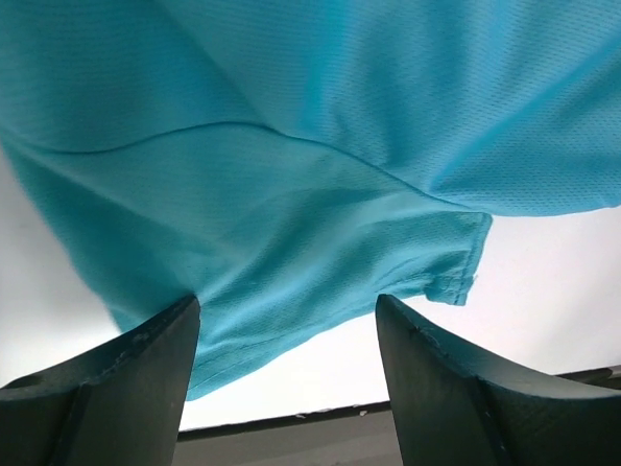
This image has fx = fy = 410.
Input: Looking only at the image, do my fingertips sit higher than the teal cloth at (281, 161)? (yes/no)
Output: no
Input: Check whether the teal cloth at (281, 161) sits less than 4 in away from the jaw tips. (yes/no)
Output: yes
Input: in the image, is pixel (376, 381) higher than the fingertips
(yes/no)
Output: no
